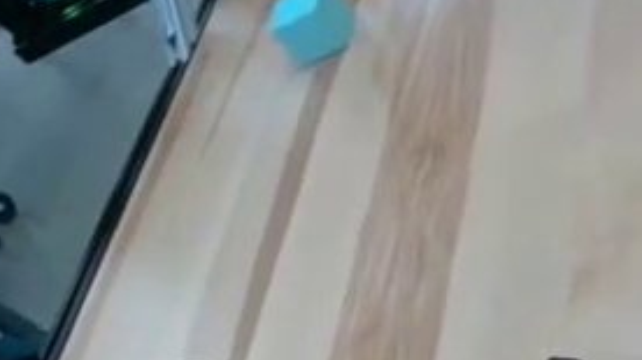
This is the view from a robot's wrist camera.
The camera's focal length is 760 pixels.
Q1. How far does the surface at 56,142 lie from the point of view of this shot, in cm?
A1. 290.2

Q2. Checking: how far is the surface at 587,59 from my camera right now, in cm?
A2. 30.2

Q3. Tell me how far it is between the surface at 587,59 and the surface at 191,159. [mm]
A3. 229

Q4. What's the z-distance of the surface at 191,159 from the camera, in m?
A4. 0.442

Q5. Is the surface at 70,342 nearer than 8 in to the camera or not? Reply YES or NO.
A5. NO.

